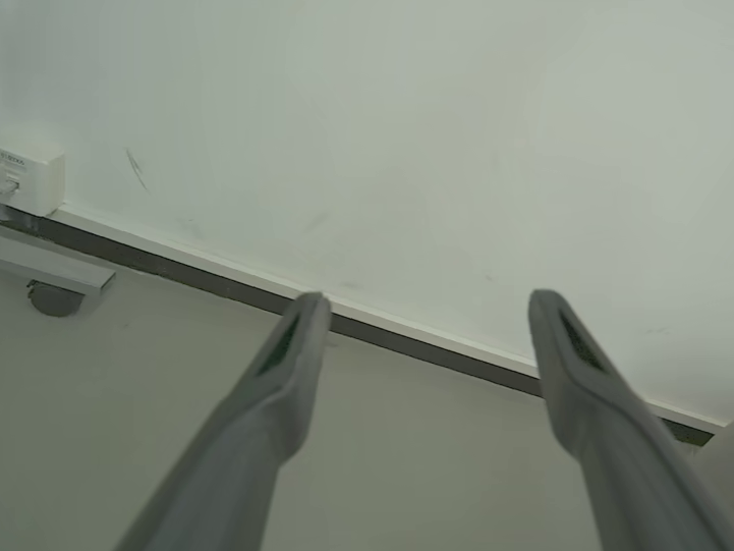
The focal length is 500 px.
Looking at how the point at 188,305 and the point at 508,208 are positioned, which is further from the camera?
the point at 188,305

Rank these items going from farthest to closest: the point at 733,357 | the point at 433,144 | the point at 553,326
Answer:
the point at 733,357 → the point at 433,144 → the point at 553,326

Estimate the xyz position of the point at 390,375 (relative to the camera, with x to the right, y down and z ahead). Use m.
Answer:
(0.040, 0.164, 0.813)

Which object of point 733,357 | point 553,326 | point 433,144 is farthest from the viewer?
point 733,357

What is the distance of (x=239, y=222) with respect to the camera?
75.9 centimetres

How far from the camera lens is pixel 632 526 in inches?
2.40

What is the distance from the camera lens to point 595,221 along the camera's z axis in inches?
26.73

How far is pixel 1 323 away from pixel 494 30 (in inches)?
28.46

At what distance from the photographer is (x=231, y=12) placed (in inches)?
23.66

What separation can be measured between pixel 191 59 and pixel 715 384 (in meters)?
0.970

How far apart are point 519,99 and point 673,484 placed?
61.9cm

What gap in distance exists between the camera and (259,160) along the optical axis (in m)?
0.700

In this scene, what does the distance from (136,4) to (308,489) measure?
629 mm

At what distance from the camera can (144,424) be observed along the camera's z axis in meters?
0.631

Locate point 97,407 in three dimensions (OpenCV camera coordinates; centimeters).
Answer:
(-32.5, 16.1, 62.8)

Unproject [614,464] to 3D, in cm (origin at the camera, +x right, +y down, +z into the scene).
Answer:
(3.6, 2.7, 6.8)

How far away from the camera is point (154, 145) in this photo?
2.323ft

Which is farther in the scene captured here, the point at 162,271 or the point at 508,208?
the point at 162,271

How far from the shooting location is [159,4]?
1.994 ft

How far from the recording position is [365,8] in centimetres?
57.7

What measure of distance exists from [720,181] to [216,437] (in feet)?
2.487

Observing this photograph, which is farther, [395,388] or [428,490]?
[395,388]

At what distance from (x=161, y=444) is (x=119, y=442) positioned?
4.5 centimetres
